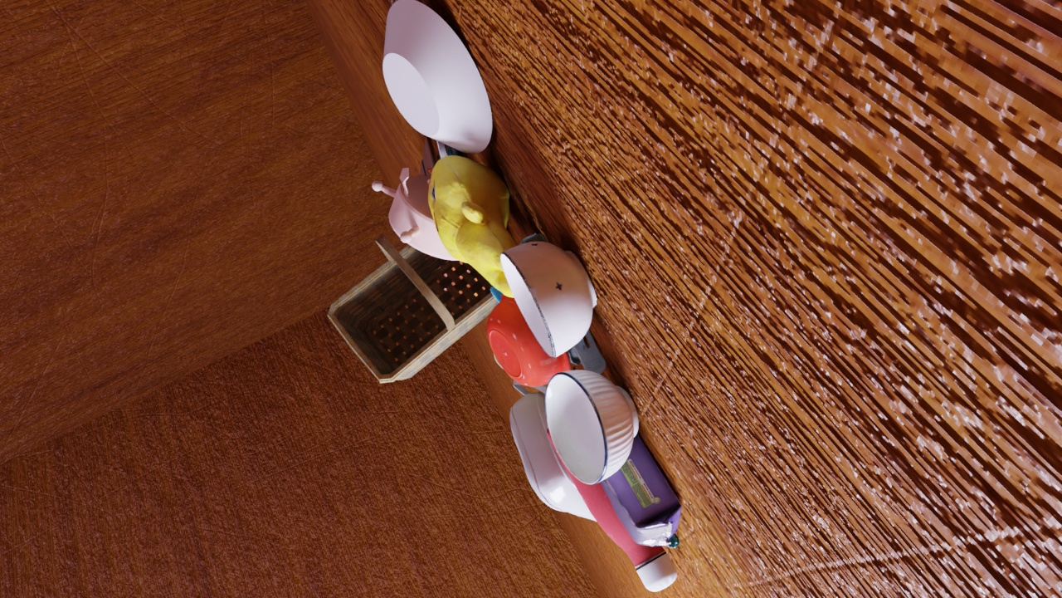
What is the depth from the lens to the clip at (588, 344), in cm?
84.2
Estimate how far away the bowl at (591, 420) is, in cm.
78.9
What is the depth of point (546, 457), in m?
1.099
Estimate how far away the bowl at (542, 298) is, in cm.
73.1
